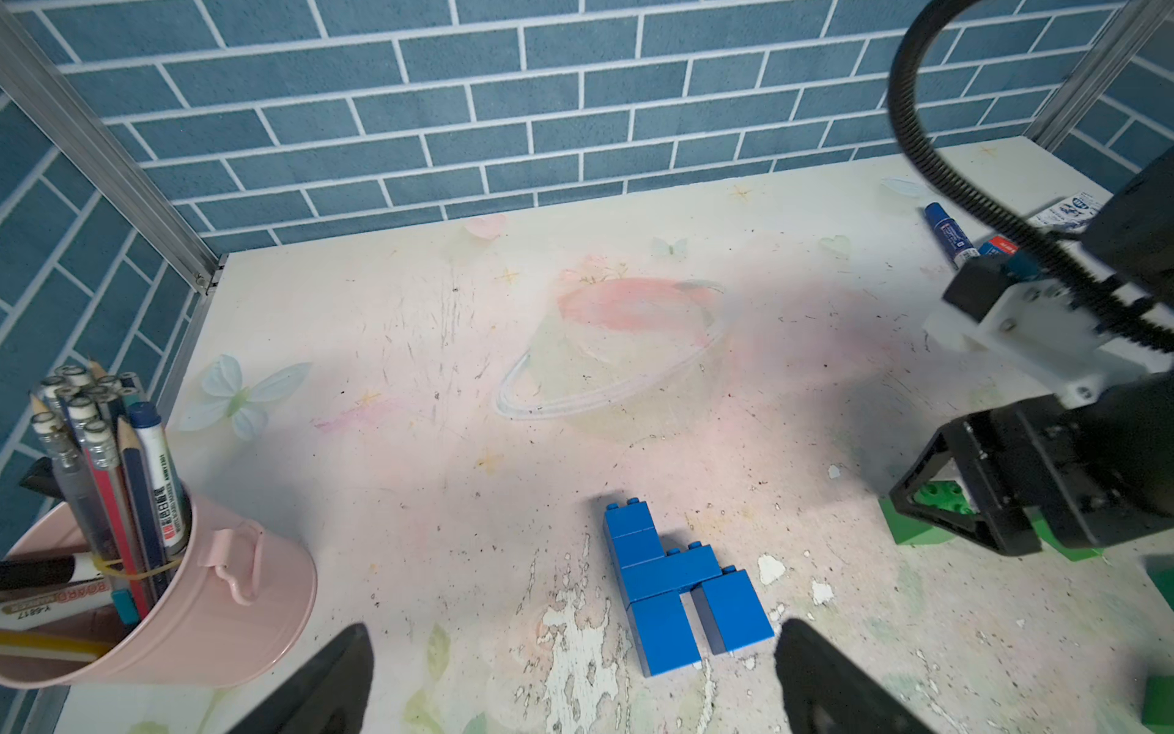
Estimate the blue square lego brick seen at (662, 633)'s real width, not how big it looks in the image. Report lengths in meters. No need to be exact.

0.04 m.

